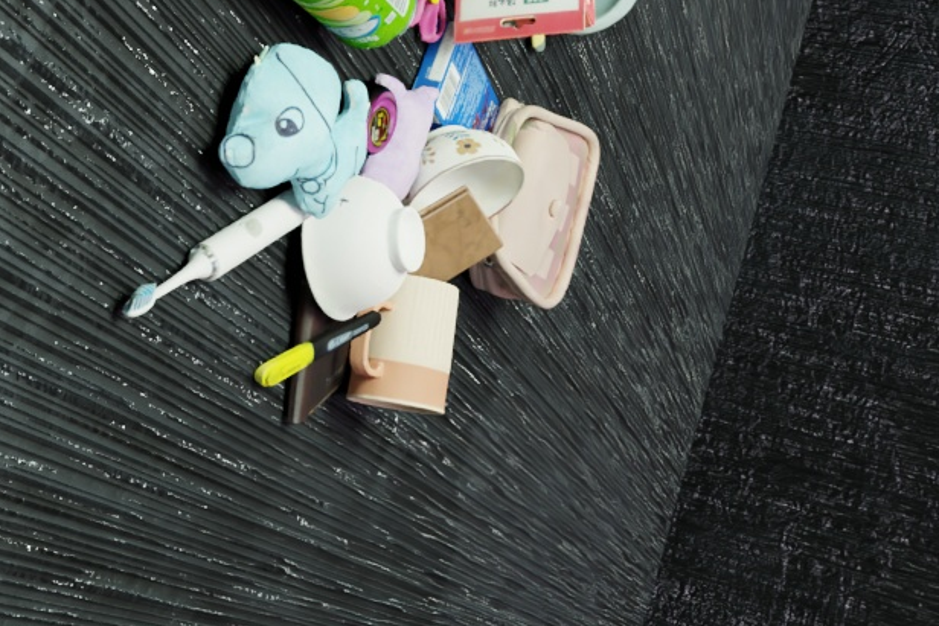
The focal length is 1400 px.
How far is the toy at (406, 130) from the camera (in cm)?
114.1
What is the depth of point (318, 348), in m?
1.062
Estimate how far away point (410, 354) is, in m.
1.120
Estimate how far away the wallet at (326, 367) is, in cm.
111.6
